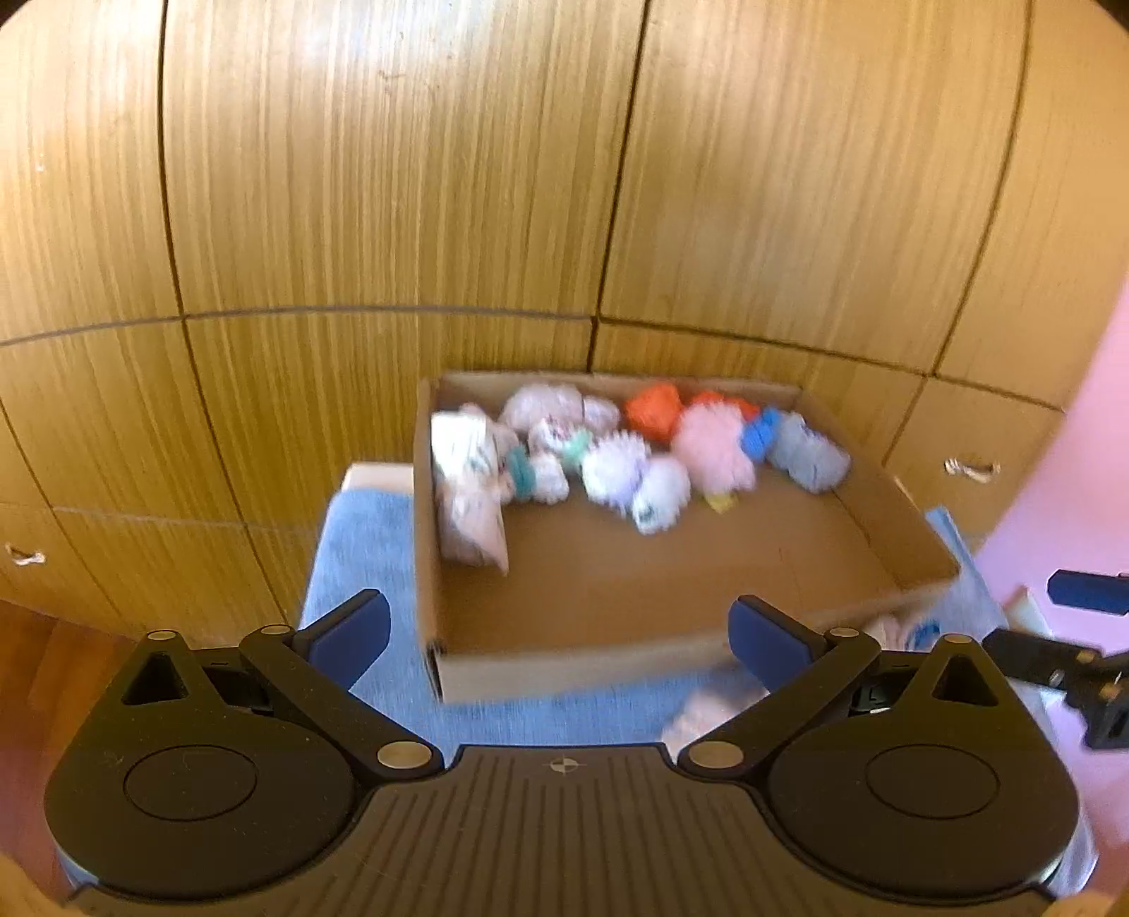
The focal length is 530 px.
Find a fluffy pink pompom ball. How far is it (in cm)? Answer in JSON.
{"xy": [707, 441], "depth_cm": 33.6}
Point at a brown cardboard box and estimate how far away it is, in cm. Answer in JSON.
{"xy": [598, 603], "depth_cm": 27.3}
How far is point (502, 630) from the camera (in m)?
0.249
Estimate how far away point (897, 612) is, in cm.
25.6
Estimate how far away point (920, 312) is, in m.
0.372
